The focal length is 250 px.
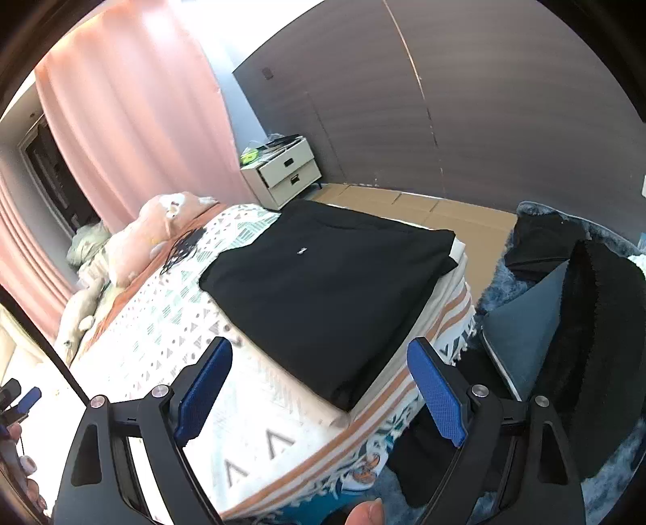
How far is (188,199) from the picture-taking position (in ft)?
3.89

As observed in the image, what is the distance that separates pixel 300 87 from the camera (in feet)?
4.32

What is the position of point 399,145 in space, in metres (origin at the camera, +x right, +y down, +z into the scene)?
(0.412, -0.701, 1.207)

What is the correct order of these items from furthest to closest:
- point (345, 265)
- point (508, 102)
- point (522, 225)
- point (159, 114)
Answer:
point (159, 114) → point (522, 225) → point (508, 102) → point (345, 265)

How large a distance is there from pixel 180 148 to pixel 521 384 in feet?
6.80

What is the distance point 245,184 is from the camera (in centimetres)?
175.1

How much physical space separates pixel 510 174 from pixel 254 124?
5.720ft

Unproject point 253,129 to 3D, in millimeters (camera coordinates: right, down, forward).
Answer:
(-520, -1127, 1685)

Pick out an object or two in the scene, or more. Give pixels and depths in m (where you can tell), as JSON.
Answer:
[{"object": "folded black garment", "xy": [330, 291]}, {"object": "white nightstand", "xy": [283, 174], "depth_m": 1.594}, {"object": "grey cushion", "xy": [520, 331], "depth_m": 0.513}]

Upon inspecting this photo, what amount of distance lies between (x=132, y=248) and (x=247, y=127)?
1209 mm

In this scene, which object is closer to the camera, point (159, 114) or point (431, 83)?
point (431, 83)

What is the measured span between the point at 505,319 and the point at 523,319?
0.181ft

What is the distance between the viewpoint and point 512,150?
757 millimetres

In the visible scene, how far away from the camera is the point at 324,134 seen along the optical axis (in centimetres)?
152.0

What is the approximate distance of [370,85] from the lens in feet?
3.35

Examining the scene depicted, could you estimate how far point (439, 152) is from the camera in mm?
1061

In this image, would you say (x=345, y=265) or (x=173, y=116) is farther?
(x=173, y=116)

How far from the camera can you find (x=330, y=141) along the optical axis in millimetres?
1542
